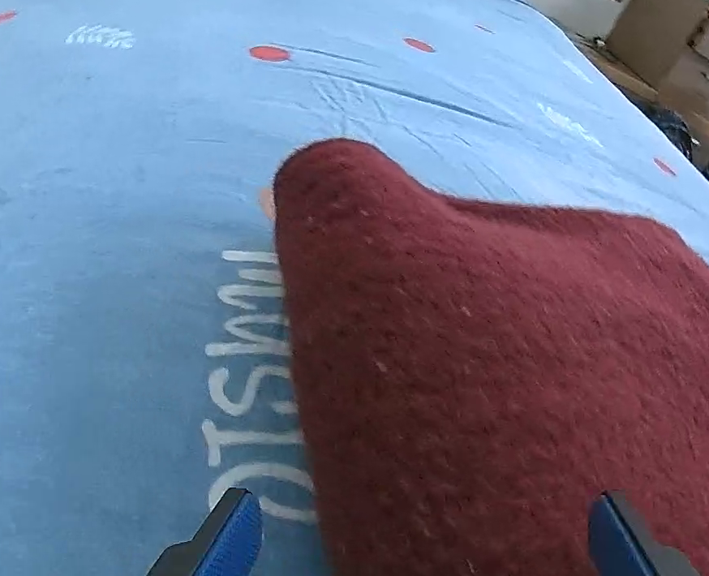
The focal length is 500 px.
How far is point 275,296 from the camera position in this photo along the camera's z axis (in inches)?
9.96

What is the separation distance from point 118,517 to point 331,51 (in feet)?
1.636

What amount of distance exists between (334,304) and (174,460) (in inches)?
3.49

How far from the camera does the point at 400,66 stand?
1.764ft

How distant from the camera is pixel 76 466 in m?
0.168

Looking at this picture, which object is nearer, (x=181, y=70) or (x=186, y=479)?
(x=186, y=479)

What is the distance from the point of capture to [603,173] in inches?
20.06

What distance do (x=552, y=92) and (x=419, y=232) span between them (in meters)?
0.609

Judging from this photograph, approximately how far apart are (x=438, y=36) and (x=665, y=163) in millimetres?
396

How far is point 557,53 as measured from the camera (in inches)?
35.84

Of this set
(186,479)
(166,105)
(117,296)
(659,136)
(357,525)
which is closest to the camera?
(357,525)

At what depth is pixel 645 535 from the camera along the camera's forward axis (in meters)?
0.078

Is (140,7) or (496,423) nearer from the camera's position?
(496,423)

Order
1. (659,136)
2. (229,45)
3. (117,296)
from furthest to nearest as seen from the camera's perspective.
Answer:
(659,136) > (229,45) > (117,296)

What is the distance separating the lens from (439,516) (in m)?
0.126

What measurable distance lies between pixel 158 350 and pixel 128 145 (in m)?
0.175

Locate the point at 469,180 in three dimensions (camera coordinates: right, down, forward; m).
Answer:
(0.089, -0.087, 0.387)

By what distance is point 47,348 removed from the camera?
0.202 m

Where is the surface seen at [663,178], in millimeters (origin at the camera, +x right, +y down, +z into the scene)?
(421, -169, 592)

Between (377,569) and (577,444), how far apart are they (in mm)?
74

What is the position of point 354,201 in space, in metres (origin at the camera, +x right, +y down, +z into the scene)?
(0.000, -0.036, 0.206)

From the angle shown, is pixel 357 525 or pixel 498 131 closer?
pixel 357 525

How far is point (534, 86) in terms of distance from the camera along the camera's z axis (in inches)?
25.93
